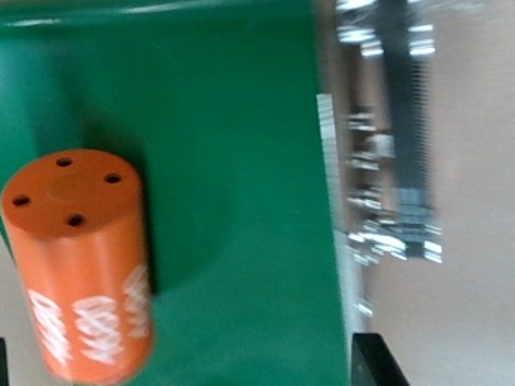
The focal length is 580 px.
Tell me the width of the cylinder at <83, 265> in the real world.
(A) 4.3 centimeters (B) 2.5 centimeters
A
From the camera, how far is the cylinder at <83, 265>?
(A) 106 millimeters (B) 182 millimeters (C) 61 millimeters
B
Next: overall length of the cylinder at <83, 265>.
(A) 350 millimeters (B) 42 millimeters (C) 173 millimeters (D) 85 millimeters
D
